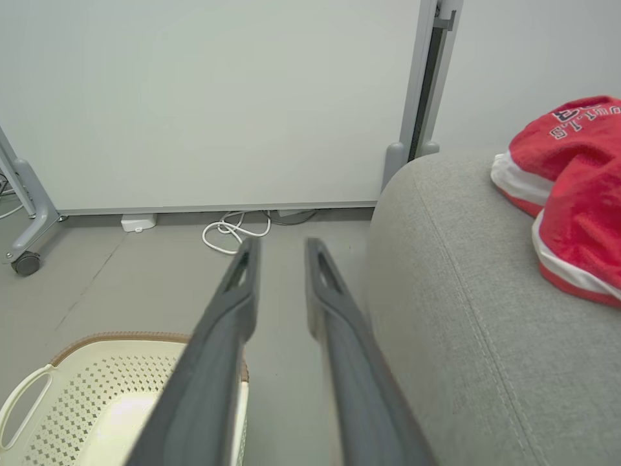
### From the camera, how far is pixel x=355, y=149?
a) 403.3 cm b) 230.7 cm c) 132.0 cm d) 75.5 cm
d

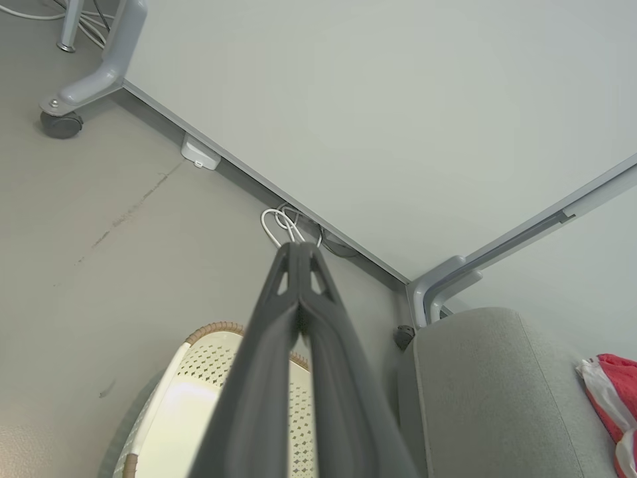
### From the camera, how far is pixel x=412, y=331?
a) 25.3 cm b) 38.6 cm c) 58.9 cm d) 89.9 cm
d

